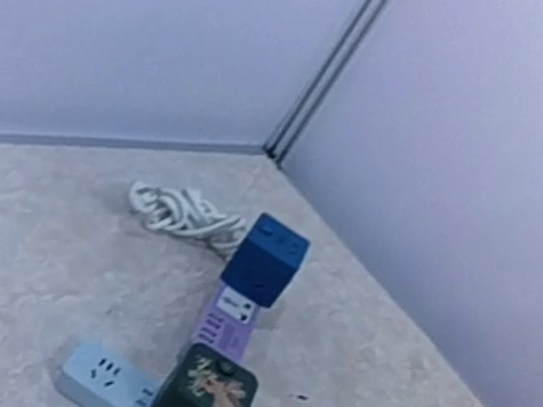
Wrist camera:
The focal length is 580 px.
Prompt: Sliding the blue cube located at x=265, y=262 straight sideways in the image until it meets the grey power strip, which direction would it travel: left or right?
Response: left

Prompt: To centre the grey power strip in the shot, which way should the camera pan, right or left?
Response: left

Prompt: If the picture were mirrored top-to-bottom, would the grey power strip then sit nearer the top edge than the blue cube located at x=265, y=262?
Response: yes

